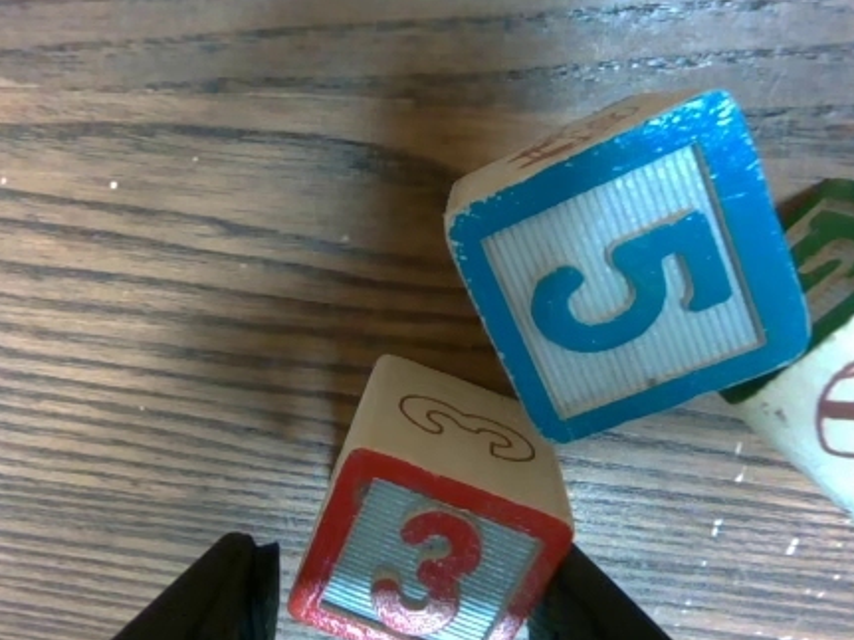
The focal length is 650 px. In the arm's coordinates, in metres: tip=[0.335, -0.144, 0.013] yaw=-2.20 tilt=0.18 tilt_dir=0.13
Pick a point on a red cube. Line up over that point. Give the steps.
Red cube: pixel (425, 561)
Going straight down, the gripper lands at: (372, 572)
Gap right in the picture: about 0.008 m
Gap up in the picture: about 0.009 m
Picture right, in the arm's axes = (cos(yaw), sin(yaw)) = (cos(-2.20), sin(-2.20)) = (-0.589, -0.808)
Picture up, in the arm's axes = (-sin(yaw), cos(yaw)) = (0.808, -0.589)
Move = gap right * picture right + gap up * picture up = 0.008 * (-0.589, -0.808) + 0.009 * (0.808, -0.589) = (0.003, -0.012) m
New position = tip + move = (0.335, -0.144) + (0.003, -0.012) = (0.338, -0.156) m
Distance to move = sqrt(0.003^2 + (-0.012)^2) = 0.012 m
Lined up before the move (within 0.02 m)? 0.012 < 0.02, so yes
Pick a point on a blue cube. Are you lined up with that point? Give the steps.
Blue cube: pixel (627, 274)
Going straight down, the gripper lands at: (372, 572)
Gap right in the picture: about 0.028 m
Gap up in the picture: about 0.049 m
Picture right, in the arm's axes = (cos(yaw), sin(yaw)) = (cos(-2.20), sin(-2.20)) = (-0.589, -0.808)
Picture up, in the arm's axes = (-sin(yaw), cos(yaw)) = (0.808, -0.589)
Move = gap right * picture right + gap up * picture up = 0.028 * (-0.589, -0.808) + 0.049 * (0.808, -0.589) = (0.023, -0.051) m
New position = tip + move = (0.335, -0.144) + (0.023, -0.051) = (0.358, -0.195) m
Distance to move = sqrt(0.023^2 + (-0.051)^2) = 0.056 m
Lined up (within 0.02 m)? 0.056 >= 0.02, so no
